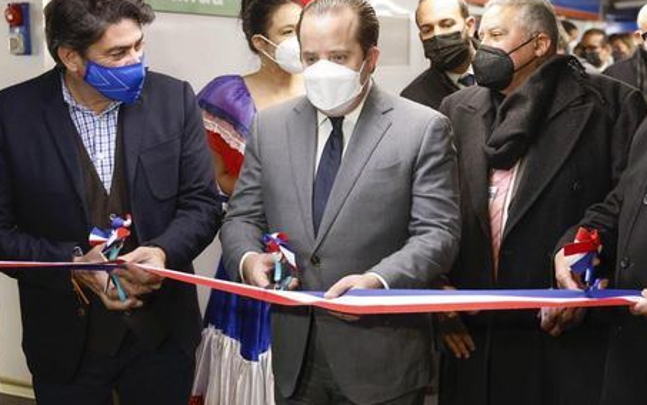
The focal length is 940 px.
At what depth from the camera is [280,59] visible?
3873 mm

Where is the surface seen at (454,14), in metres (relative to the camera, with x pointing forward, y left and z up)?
(4.87, -0.68, 0.98)

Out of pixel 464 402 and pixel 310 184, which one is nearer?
pixel 310 184

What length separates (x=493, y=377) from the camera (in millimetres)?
3105

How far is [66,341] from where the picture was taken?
9.58 ft

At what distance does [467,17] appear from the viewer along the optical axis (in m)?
4.96

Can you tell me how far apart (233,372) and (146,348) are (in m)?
0.88

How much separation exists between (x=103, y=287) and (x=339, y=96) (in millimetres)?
926

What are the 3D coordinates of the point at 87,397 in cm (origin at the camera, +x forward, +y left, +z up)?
(293, 72, -60)

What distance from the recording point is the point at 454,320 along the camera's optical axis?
3078 millimetres

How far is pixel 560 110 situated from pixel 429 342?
95cm

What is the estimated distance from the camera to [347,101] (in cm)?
260

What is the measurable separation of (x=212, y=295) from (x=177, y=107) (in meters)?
1.07

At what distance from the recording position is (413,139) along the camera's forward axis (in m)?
2.58

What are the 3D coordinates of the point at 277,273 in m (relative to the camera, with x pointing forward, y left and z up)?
(2.52, 0.12, -0.19)

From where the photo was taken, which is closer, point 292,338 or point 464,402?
point 292,338

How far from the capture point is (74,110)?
3.01 m

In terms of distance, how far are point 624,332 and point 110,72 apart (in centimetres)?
169

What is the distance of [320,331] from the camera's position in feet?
8.51

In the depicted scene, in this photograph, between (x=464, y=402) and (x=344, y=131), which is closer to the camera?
(x=344, y=131)

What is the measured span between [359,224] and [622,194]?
2.74 feet
